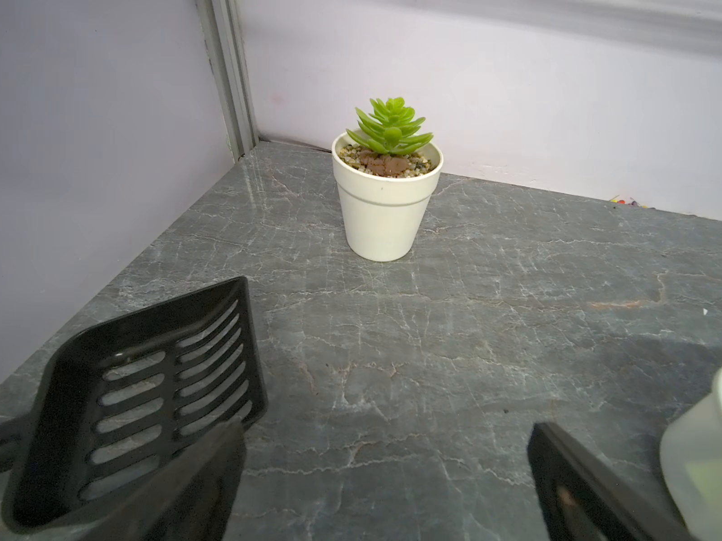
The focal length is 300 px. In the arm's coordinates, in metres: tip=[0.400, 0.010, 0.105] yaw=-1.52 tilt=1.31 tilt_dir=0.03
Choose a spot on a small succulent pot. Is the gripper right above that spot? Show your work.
Small succulent pot: at (385, 210)
Going straight down, the gripper lands at: (364, 514)
Error right in the image ≈ 0.007 m
Error up in the image ≈ 0.172 m
Image right, in the arm's axes = (cos(yaw), sin(yaw)) = (cos(-1.52), sin(-1.52)) = (0.051, -0.999)
Image up, in the arm's axes = (-sin(yaw), cos(yaw)) = (0.999, 0.051)
Move = error right × image right + error up × image up = 0.007 × (0.051, -0.999) + 0.172 × (0.999, 0.051) = (0.172, 0.002) m
Goal = tip + move = (0.400, 0.010) + (0.172, 0.002) = (0.572, 0.012) m
Length of the move = √(0.172² + 0.002²) = 0.172 m
Lined up (within 0.02 m)? 0.172 ≥ 0.02, so no
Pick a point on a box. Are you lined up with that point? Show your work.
Box: at (694, 450)
Going straight down, the gripper lands at: (364, 514)
Error right in the image ≈ 0.168 m
Error up in the image ≈ 0.020 m
Image right, in the arm's axes = (cos(yaw), sin(yaw)) = (cos(-1.52), sin(-1.52)) = (0.051, -0.999)
Image up, in the arm's axes = (-sin(yaw), cos(yaw)) = (0.999, 0.051)
Move = error right × image right + error up × image up = 0.168 × (0.051, -0.999) + 0.020 × (0.999, 0.051) = (0.029, -0.167) m
Goal = tip + move = (0.400, 0.010) + (0.029, -0.167) = (0.429, -0.157) m
Length of the move = √(0.029² + (-0.167)²) = 0.169 m
Lined up (within 0.02 m)? 0.169 ≥ 0.02, so no
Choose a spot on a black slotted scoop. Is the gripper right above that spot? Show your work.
Black slotted scoop: at (145, 403)
Going straight down, the gripper lands at: (364, 514)
Error right in the image ≈ -0.133 m
Error up in the image ≈ 0.047 m
Image right, in the arm's axes = (cos(yaw), sin(yaw)) = (cos(-1.52), sin(-1.52)) = (0.051, -0.999)
Image up, in the arm's axes = (-sin(yaw), cos(yaw)) = (0.999, 0.051)
Move = error right × image right + error up × image up = -0.133 × (0.051, -0.999) + 0.047 × (0.999, 0.051) = (0.040, 0.135) m
Goal = tip + move = (0.400, 0.010) + (0.040, 0.135) = (0.440, 0.145) m
Length of the move = √(0.040² + 0.135²) = 0.141 m
Lined up (within 0.02 m)? 0.141 ≥ 0.02, so no
